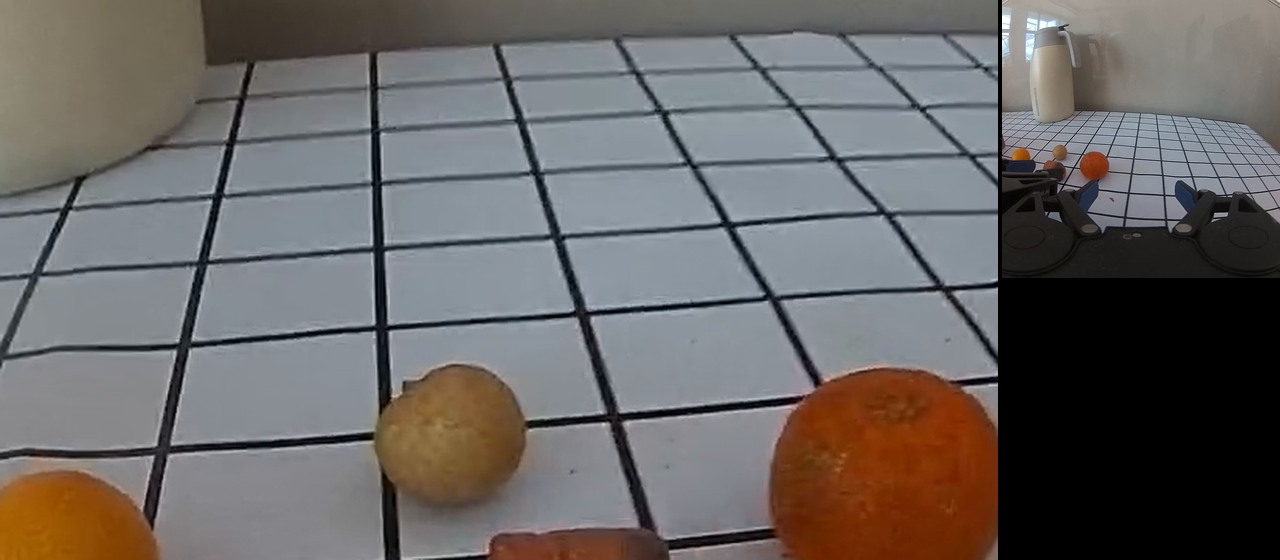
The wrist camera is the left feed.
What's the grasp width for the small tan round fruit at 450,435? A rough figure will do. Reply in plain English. The physical width of the small tan round fruit at 450,435 comes out to 28 millimetres.
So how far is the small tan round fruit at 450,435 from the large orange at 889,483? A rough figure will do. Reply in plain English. A string stretched from the small tan round fruit at 450,435 to the large orange at 889,483 would measure 78 millimetres.
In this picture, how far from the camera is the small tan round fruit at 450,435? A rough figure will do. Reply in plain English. The small tan round fruit at 450,435 appears at a camera distance of 208 millimetres.
